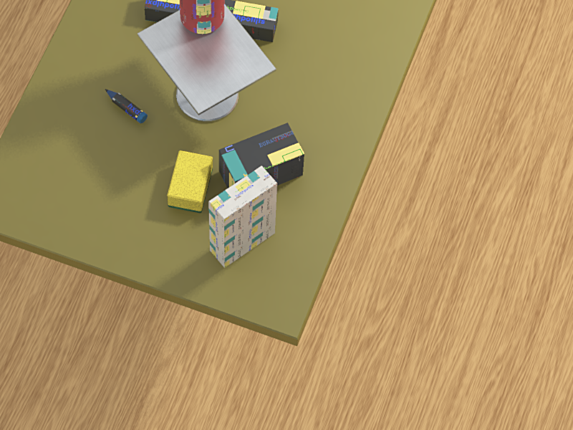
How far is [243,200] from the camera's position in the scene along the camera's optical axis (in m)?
2.766

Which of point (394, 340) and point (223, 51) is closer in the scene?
point (223, 51)

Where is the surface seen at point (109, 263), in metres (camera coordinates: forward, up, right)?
(2.901, -0.076, -0.279)

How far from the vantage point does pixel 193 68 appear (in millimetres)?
2906

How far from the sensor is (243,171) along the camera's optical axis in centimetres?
289.8

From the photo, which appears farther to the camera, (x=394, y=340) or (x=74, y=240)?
(x=394, y=340)

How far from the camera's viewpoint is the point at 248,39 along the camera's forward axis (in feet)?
9.621

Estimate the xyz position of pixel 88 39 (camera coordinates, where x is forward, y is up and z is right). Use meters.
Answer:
(3.088, 0.294, -0.332)

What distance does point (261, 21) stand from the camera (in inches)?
120.79

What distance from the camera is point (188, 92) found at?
2.886 m

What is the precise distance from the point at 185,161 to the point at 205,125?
0.339 ft

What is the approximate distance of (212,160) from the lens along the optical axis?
2951 mm

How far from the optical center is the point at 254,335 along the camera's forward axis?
3840mm

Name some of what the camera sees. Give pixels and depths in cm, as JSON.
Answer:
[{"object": "marker", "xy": [127, 106], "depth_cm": 301.1}, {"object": "box", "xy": [263, 153], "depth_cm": 291.4}]

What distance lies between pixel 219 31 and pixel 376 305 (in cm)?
109.8

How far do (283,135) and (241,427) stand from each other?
99.3 centimetres

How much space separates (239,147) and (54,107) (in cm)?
33.3

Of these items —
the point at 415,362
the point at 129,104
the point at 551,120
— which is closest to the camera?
the point at 129,104
